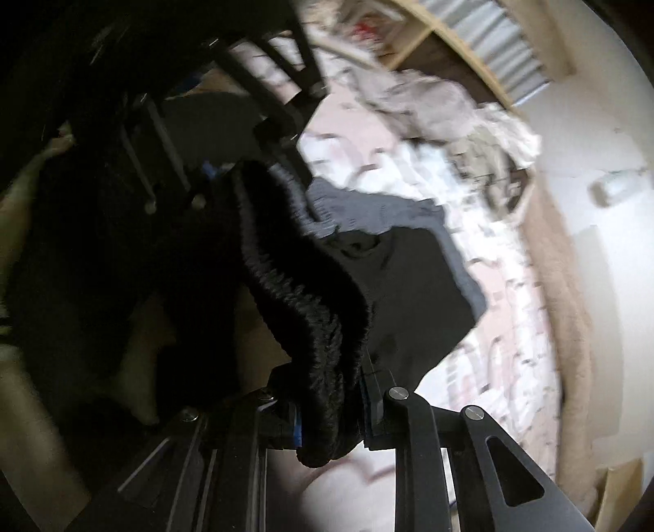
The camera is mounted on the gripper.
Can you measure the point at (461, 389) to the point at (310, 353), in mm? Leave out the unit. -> 398
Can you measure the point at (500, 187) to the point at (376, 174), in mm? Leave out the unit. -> 518
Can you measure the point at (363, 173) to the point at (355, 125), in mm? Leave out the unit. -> 137
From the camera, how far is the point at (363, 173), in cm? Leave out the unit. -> 39.4
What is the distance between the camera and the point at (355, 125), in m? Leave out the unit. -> 0.435
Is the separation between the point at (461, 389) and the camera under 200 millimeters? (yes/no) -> No
